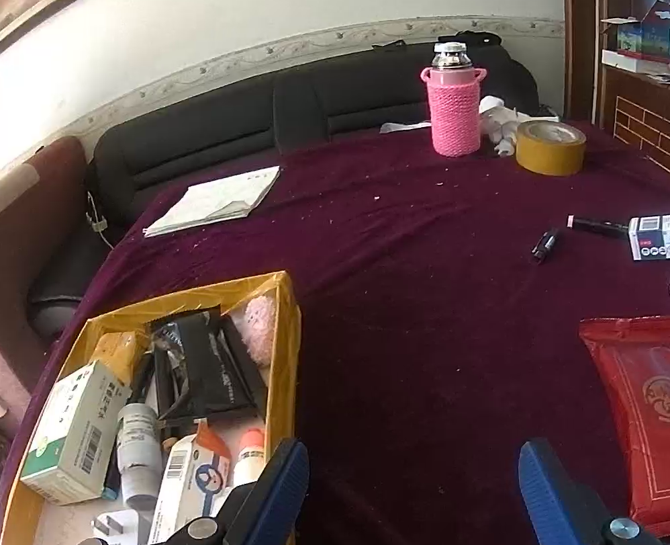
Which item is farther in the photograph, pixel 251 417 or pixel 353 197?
pixel 353 197

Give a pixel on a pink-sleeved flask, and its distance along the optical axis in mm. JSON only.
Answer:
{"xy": [454, 103], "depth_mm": 572}

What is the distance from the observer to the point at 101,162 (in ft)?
4.88

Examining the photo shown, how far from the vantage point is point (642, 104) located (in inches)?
38.92

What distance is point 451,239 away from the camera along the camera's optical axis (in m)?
0.42

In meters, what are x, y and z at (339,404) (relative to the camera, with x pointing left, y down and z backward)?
(-0.002, 0.092, -0.278)

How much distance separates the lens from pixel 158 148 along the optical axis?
4.934ft

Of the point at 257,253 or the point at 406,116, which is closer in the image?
the point at 257,253

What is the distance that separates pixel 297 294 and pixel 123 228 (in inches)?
54.64

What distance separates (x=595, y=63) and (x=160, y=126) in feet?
5.84

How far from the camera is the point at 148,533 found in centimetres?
19.2

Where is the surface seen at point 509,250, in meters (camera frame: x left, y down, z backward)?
(-0.173, -0.025, -0.388)

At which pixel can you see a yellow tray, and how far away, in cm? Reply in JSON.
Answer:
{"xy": [284, 358], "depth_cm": 28.6}

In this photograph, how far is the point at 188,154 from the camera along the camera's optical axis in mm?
1517

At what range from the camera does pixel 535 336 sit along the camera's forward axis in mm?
287

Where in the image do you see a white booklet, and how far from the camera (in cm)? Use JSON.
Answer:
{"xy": [213, 200], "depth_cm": 64.5}

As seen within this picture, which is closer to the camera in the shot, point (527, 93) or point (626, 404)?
point (626, 404)

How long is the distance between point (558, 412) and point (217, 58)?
71.10 inches

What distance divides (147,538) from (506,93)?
1.70 meters

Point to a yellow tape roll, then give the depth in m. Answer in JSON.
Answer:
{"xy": [549, 146], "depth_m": 0.507}

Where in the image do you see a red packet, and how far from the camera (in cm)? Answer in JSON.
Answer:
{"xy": [663, 405], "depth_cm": 18.6}

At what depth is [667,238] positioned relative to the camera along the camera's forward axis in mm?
304
